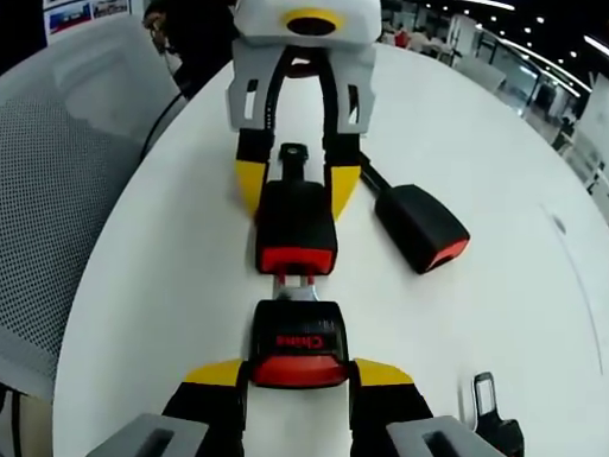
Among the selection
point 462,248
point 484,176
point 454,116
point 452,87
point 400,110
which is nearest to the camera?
point 462,248

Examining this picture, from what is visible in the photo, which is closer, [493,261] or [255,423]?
[255,423]

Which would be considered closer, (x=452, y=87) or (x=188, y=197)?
(x=188, y=197)

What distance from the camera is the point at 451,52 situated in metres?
3.54

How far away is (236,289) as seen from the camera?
0.16 m

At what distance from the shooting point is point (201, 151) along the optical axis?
0.26 meters

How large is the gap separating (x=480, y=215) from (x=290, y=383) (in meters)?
0.26

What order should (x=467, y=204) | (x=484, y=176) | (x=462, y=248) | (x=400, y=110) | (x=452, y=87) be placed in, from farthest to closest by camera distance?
(x=452, y=87)
(x=400, y=110)
(x=484, y=176)
(x=467, y=204)
(x=462, y=248)

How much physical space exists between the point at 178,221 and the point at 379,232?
16.7 centimetres

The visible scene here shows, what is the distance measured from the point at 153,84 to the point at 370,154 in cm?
32.4

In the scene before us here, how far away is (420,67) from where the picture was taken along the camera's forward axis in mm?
849

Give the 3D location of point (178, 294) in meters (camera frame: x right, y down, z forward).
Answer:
(-0.084, 0.044, 0.150)

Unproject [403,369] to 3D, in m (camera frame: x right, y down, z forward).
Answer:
(0.064, 0.088, 0.132)

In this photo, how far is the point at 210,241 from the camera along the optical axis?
7.12 inches

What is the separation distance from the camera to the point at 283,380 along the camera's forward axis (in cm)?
10.1

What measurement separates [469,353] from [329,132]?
0.19m

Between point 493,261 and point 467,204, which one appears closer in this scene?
point 493,261

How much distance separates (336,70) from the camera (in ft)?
0.48

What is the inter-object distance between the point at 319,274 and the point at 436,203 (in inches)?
4.57

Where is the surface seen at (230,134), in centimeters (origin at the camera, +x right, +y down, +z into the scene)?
(-8.8, -11.6, 28.4)

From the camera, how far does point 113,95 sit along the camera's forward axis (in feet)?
0.70

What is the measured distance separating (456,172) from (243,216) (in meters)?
0.27

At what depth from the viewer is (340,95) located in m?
0.15
